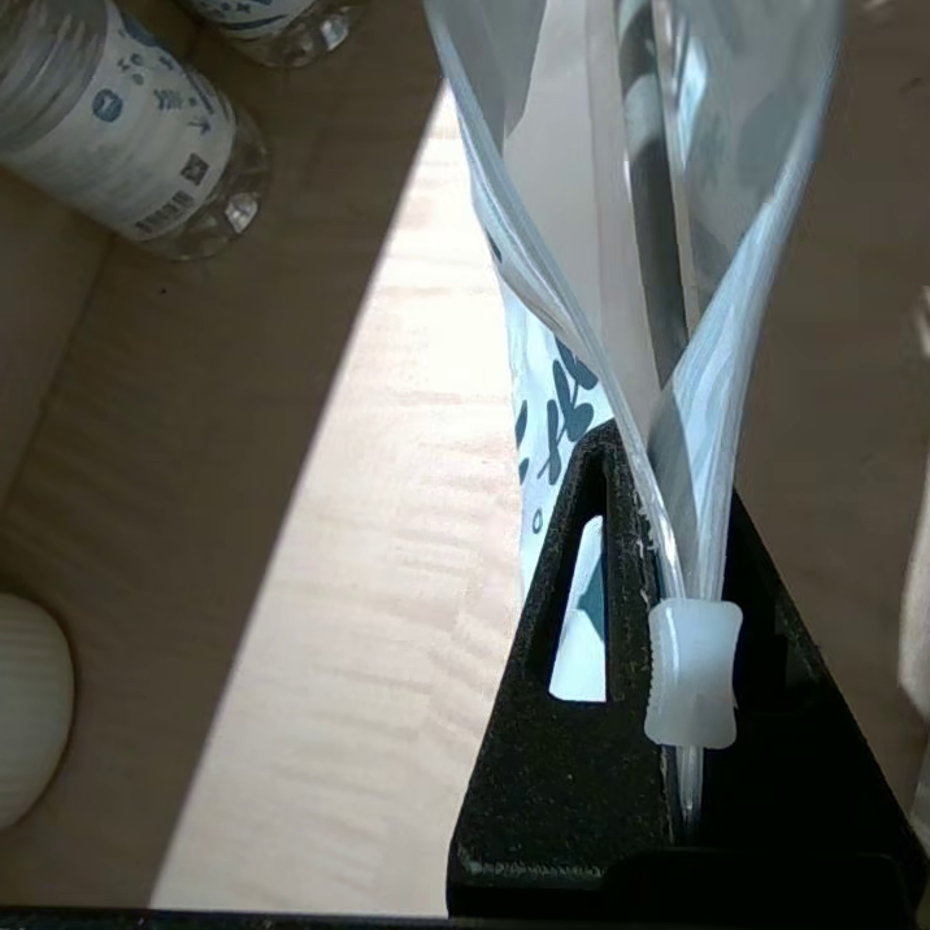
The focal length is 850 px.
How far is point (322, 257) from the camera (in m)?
0.317
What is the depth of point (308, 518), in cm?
28.8
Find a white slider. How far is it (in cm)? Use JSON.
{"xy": [691, 672], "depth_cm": 7.6}
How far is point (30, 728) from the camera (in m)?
0.290
